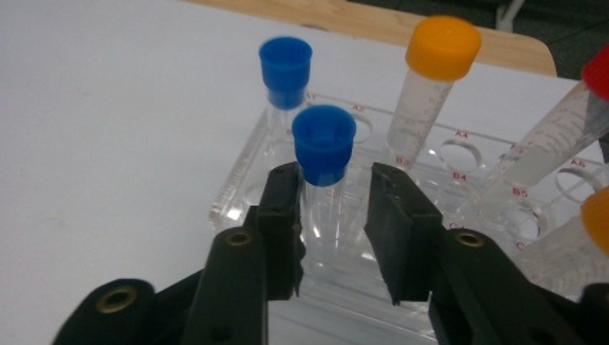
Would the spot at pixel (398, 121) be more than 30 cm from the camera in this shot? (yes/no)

No.

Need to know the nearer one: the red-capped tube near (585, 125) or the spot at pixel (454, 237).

The spot at pixel (454, 237).

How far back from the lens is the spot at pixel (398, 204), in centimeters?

7.8 cm.

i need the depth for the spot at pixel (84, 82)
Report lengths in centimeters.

25.4 cm.

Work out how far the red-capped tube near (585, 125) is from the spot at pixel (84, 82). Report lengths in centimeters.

31.6 cm.

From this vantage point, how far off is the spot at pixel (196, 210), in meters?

0.193 m.

